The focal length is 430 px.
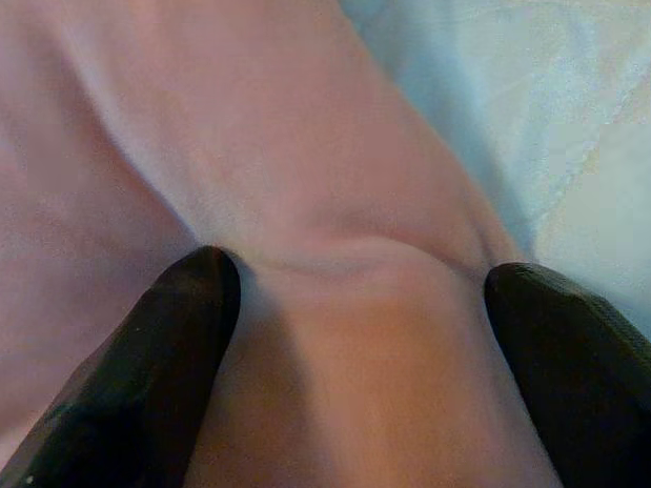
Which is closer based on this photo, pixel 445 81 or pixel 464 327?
pixel 464 327

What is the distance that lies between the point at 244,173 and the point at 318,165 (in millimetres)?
15

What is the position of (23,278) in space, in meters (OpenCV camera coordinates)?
(-0.059, 0.007, 0.084)

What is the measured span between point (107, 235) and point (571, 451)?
9.5 cm

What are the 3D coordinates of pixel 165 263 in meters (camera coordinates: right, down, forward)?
(-0.035, 0.004, 0.094)

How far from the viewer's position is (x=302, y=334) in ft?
0.29

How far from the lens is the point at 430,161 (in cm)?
9.7

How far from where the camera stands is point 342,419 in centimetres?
7.9

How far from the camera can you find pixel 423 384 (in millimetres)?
79

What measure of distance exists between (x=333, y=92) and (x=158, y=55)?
0.04m

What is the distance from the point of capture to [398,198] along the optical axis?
91 mm

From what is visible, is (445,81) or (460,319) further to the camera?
(445,81)

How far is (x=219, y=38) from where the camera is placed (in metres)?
0.08

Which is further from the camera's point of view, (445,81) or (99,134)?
(445,81)

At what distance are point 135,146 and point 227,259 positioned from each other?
0.03 meters

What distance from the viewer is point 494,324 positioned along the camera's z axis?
0.305 ft

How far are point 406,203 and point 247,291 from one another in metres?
0.04

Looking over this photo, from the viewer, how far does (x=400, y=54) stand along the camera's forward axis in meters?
0.11

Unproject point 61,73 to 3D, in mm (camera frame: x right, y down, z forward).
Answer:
(-50, -32, 81)

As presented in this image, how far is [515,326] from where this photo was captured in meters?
0.09
